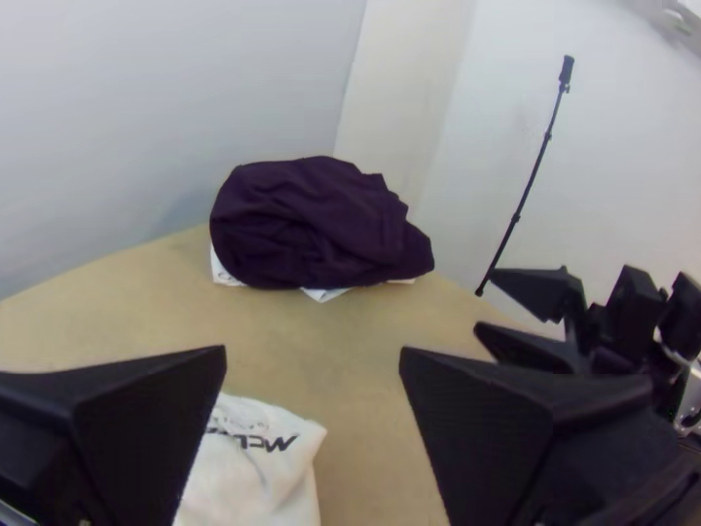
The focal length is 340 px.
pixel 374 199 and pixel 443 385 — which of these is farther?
pixel 374 199

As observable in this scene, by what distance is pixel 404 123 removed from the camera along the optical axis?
1255 mm

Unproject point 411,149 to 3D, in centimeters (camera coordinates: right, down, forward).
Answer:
(27.9, -50.2, 142.4)

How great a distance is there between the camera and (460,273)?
1.828 m

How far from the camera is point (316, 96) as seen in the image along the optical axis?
79.2 cm

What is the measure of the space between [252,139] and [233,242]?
0.406m

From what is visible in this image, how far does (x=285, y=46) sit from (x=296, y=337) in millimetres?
618

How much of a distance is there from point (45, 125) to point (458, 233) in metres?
1.778

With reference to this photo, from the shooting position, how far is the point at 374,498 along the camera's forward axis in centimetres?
23.1

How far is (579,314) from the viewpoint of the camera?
245 millimetres

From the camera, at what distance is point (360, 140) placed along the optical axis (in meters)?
1.061

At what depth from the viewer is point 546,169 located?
1379 millimetres

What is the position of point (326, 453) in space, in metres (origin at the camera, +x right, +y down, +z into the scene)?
(-0.017, 0.166, 0.260)

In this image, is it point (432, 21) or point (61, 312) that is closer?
point (61, 312)

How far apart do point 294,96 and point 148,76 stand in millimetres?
381

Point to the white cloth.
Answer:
[258, 459]

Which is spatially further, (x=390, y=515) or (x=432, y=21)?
(x=432, y=21)

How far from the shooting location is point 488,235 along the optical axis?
166.0 centimetres
